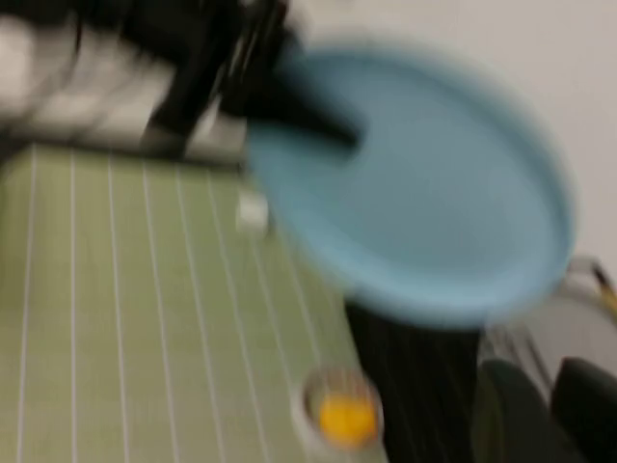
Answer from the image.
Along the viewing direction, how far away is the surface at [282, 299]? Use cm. 65.1 cm.
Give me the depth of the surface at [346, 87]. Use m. 0.309 m.
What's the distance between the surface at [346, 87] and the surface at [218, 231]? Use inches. 15.9 in.
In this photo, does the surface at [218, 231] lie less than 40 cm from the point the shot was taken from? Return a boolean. False
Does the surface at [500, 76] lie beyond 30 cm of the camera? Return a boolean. True
